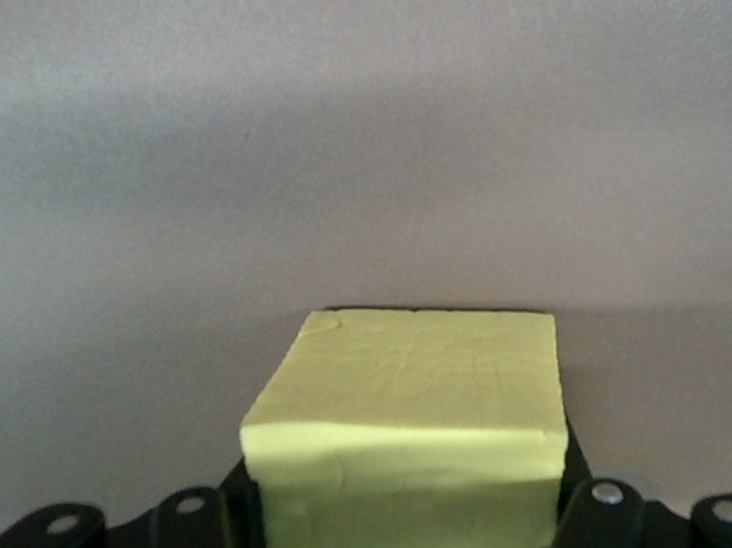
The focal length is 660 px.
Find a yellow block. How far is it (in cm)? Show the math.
Location: (403, 440)
Edges: (244, 451), (563, 451)
Size in the image = 563 − 244 = 319 px
Actual size ≈ 5.6 cm
Depth = focal length × actual size / size in the image = 660 × 5.6 / 319 = 11.6 cm
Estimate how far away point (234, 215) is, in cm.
17.3
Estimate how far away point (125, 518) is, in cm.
20.1
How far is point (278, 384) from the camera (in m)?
0.128
